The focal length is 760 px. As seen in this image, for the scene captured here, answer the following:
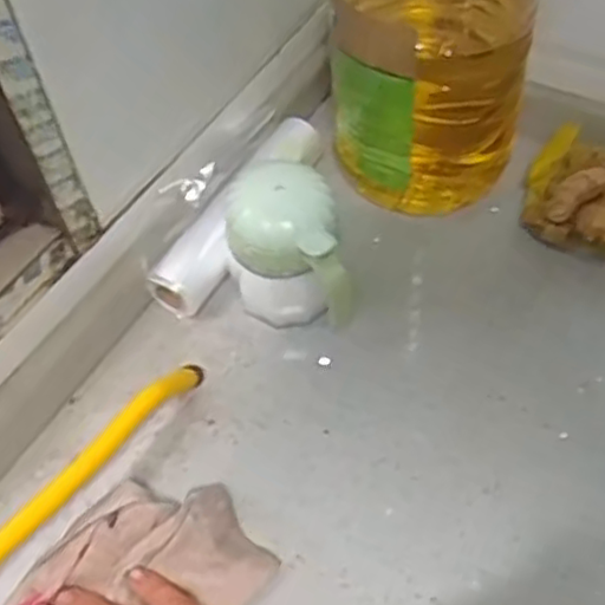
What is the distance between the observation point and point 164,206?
0.586m

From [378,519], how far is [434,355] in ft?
0.426

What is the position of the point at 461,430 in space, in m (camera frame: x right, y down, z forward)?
(0.113, 0.090, 0.538)

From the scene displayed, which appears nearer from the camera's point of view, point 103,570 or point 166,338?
point 103,570

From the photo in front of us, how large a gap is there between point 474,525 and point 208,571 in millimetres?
168

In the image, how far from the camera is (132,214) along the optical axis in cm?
58.1

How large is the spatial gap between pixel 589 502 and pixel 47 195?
1.320 feet

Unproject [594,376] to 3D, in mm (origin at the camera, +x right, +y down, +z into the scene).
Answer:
(217, 55, 555)

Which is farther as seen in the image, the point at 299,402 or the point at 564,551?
the point at 299,402

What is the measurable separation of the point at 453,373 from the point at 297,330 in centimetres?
12.2

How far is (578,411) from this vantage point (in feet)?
1.773

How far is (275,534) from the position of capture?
1.649ft

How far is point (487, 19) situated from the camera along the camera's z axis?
1.866 ft

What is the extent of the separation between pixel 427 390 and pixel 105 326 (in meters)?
0.244

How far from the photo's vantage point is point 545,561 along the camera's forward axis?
0.480m

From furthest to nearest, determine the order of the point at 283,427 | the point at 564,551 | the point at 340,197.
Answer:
the point at 340,197 → the point at 283,427 → the point at 564,551

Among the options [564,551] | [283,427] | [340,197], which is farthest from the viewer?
[340,197]

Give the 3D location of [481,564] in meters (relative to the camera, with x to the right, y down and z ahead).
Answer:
(0.112, 0.162, 0.484)

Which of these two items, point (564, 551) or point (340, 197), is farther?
point (340, 197)

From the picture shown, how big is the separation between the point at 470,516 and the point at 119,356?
278 millimetres

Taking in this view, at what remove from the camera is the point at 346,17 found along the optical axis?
519mm

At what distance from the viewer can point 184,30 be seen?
720 millimetres

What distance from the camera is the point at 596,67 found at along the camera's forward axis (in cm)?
62.9
